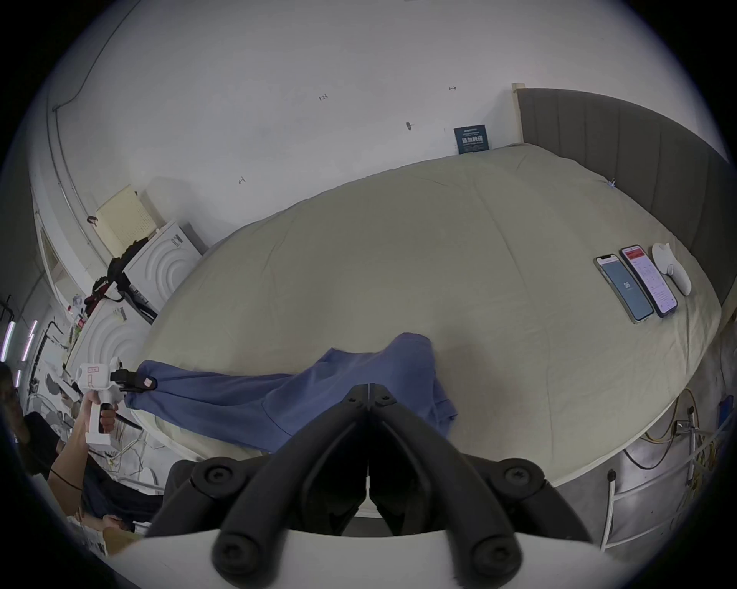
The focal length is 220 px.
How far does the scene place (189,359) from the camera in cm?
44.6

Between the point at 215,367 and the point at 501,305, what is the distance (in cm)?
55.9

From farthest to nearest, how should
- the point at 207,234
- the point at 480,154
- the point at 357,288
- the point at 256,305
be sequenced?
the point at 207,234 → the point at 480,154 → the point at 256,305 → the point at 357,288

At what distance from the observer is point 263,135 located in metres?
0.86

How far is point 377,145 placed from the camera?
923 millimetres

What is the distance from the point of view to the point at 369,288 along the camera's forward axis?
0.39 m

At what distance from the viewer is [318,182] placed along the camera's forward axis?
1.07 meters

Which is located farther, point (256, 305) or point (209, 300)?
point (209, 300)

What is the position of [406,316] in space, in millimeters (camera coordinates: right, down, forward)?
(56, 33, 322)

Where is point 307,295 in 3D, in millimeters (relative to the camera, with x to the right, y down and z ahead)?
(-126, 2, 437)

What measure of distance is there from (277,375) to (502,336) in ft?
1.12

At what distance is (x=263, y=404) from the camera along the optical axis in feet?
0.87

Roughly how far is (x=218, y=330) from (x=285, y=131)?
1.00 metres

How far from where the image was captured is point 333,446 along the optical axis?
0.06m

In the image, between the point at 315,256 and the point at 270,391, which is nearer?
the point at 270,391

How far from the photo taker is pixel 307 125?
0.84 meters

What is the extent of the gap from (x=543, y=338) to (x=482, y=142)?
111.3 cm

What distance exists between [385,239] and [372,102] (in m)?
0.83

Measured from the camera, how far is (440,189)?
0.58 m

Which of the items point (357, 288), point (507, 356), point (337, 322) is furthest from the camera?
point (357, 288)

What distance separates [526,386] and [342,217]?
63.5 cm

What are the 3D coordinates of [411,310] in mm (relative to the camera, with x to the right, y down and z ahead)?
(65, 24, 327)

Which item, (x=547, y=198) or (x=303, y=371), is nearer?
(x=303, y=371)
